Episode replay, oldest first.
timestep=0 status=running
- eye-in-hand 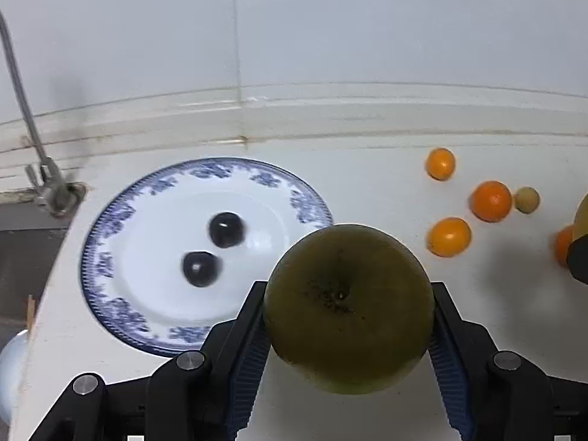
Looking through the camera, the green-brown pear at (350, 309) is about 8.6 cm away.
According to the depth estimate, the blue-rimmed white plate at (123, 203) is 30.9 cm from the camera.
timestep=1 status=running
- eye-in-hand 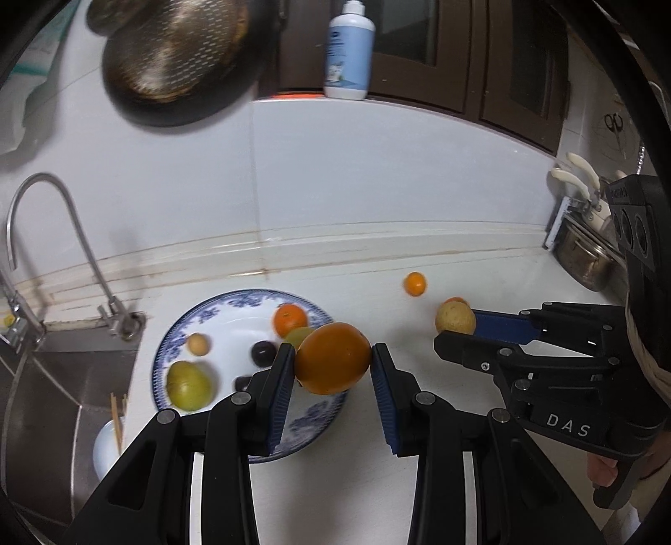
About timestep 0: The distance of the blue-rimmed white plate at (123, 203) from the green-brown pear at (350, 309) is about 31.0 cm.
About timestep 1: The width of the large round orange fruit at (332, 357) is 3.7 cm.
